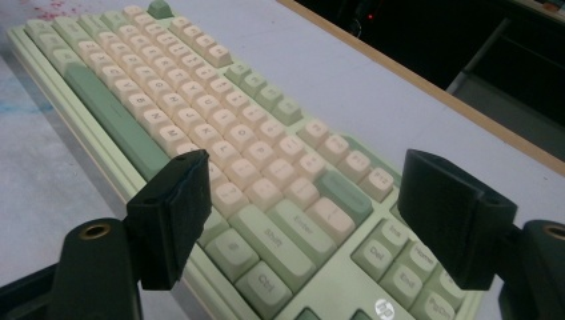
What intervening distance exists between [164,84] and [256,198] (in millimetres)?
115

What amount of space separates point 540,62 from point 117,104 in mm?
1632

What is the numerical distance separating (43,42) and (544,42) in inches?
64.51

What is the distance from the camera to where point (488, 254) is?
0.230ft

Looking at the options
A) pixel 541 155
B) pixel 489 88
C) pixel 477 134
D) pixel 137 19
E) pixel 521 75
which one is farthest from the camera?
pixel 489 88

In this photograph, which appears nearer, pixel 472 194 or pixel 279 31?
pixel 472 194

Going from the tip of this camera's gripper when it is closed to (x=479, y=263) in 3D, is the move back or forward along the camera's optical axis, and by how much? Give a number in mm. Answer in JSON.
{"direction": "back", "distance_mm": 41}

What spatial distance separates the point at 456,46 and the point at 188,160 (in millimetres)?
1701

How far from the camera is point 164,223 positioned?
0.218 feet

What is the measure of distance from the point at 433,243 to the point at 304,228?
0.08m

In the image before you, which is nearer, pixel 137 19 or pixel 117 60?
pixel 117 60

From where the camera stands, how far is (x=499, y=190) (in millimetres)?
284

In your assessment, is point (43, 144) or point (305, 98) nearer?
point (43, 144)

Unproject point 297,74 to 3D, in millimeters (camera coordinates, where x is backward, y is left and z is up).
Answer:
(-338, -19, 100)

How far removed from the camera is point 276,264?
143 millimetres

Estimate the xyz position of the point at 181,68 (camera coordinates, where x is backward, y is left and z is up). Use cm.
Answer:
(-23.5, 8.1, 7.4)

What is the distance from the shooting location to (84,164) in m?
0.18

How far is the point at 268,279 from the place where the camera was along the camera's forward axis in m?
0.14

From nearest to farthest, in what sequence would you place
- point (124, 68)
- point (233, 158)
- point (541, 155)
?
point (233, 158) < point (124, 68) < point (541, 155)

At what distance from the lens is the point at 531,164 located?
33.2cm

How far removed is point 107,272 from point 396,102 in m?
0.36

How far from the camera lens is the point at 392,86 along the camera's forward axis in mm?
380

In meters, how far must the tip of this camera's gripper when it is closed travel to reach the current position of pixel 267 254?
0.06

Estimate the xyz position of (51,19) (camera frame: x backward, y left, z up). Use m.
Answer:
(-0.284, 0.228, 0.139)

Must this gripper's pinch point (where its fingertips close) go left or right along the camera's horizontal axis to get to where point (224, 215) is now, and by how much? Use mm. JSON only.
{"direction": "left", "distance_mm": 40}

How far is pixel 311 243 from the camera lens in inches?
6.00

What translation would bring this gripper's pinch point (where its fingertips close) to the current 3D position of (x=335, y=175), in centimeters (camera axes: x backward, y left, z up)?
(-7.3, -2.5, -0.3)
